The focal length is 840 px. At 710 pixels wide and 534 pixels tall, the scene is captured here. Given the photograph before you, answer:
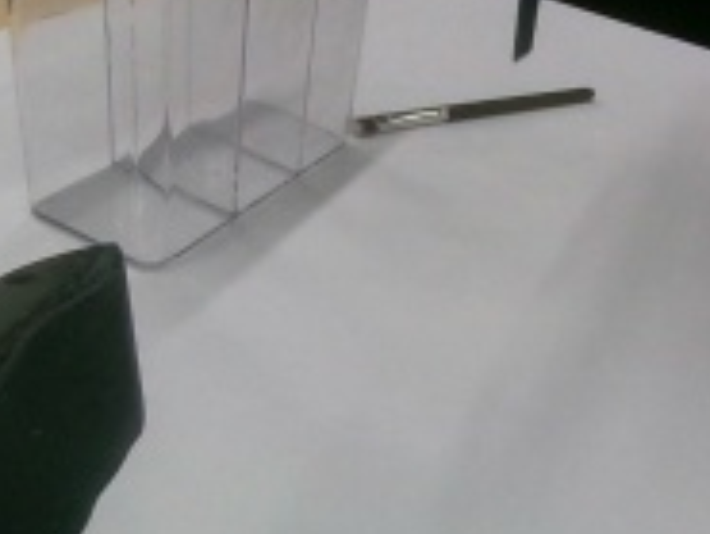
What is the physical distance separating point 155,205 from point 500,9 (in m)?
0.343

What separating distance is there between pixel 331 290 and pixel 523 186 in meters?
0.118

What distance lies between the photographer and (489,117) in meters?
0.415

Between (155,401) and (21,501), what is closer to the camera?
(21,501)

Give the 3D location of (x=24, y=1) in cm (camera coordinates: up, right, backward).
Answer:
(7.9, -9.7, -25.7)

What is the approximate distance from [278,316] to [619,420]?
0.114 m

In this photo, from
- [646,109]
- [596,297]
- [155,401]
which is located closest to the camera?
[155,401]

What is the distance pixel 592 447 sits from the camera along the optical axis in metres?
0.247

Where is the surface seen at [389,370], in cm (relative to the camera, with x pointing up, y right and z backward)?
(-3.2, 1.2, -26.4)

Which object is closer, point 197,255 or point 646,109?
point 197,255

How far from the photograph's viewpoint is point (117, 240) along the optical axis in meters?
0.293

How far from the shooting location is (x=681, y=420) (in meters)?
0.259

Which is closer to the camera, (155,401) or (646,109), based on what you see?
(155,401)

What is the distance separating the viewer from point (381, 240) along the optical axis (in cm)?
32.0

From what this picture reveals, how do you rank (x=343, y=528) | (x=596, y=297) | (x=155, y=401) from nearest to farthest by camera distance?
(x=343, y=528), (x=155, y=401), (x=596, y=297)

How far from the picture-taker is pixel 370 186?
35.0 cm

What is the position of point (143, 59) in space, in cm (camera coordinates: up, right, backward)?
(6.1, -6.1, -25.0)

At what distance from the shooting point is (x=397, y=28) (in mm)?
493

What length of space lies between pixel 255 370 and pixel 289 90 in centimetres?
10.9

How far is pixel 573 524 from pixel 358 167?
0.615ft

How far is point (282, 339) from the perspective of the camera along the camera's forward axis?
10.62 inches

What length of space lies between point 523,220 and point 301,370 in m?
0.129

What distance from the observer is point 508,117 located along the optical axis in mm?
419
